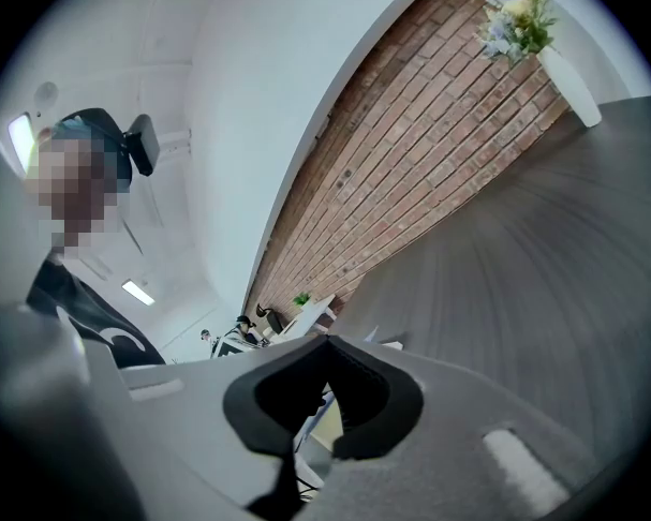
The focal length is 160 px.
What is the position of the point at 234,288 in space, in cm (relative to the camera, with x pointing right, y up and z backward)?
(-136.8, -42.6, -223.9)

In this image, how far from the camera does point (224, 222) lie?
1359 mm

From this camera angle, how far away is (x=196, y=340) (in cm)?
299.1

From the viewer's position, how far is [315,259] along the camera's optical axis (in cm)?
111.0

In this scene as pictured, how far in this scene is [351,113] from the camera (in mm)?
526

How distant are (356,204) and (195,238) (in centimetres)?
287.2

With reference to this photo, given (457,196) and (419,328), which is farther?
(457,196)

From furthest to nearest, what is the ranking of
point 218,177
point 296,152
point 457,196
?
point 218,177
point 296,152
point 457,196

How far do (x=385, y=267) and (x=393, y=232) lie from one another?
16.8 centimetres

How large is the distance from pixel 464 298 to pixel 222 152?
1.428 metres

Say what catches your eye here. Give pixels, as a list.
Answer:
- flower vase (532, 32)

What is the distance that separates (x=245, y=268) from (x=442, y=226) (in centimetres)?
166.6

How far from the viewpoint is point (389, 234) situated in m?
0.721

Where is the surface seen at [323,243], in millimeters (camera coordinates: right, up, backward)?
(-14, 103, -995)

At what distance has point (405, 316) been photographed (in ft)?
1.053

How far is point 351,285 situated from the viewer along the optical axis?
103.9 cm

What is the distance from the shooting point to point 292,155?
2.131 feet

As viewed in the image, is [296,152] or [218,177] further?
[218,177]
